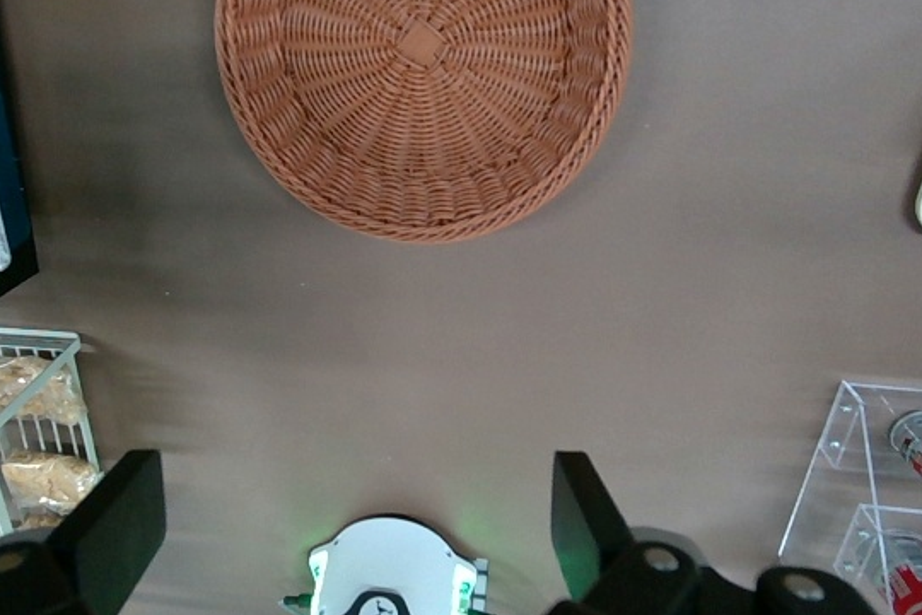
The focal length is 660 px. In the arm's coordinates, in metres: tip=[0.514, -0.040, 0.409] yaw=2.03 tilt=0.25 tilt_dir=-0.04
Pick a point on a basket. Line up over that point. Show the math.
Basket: at (425, 14)
Going straight down, the gripper lands at: (454, 127)
Error right in the image ≈ -0.022 m
Error up in the image ≈ 0.086 m
Image right, in the arm's axes = (cos(yaw), sin(yaw)) = (cos(2.03), sin(2.03)) = (-0.443, 0.896)
Image up, in the arm's axes = (-sin(yaw), cos(yaw)) = (-0.896, -0.443)
Move = error right × image right + error up × image up = -0.022 × (-0.443, 0.896) + 0.086 × (-0.896, -0.443) = (-0.067, -0.058) m
Goal = tip + move = (0.514, -0.040) + (-0.067, -0.058) = (0.447, -0.098) m
Length of the move = √((-0.067)² + (-0.058)²) = 0.089 m
Lined up already (within 0.02 m)? 0.089 ≥ 0.02, so no
